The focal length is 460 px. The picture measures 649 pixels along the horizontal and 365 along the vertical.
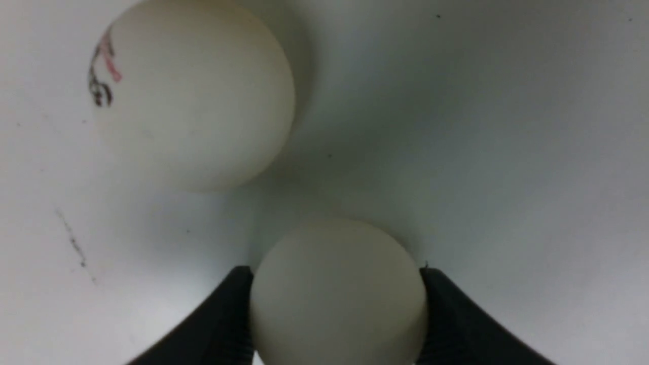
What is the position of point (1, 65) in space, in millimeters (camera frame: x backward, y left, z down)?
(-112, 80, -30)

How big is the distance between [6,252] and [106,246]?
0.086ft

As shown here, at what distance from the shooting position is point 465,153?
0.12 m

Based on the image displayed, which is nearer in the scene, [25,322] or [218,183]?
[218,183]

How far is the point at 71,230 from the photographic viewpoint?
119mm

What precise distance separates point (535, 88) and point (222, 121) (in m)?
0.08

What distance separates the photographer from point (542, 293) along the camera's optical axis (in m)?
0.12

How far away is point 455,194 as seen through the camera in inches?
4.67

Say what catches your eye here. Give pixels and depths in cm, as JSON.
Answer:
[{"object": "plain white table tennis ball", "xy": [337, 304], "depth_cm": 9.0}]

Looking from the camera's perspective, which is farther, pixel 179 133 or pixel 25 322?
pixel 25 322

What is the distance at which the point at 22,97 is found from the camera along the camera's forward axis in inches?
4.46

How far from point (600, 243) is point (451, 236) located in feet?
0.13

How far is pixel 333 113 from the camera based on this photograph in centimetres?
11.5

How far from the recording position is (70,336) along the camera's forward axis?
12.4 centimetres

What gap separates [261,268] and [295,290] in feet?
0.04

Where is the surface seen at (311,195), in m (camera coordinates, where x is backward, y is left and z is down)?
(-0.118, 0.004, 0.002)

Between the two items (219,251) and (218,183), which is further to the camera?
(219,251)

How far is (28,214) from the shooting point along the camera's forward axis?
11.8 centimetres
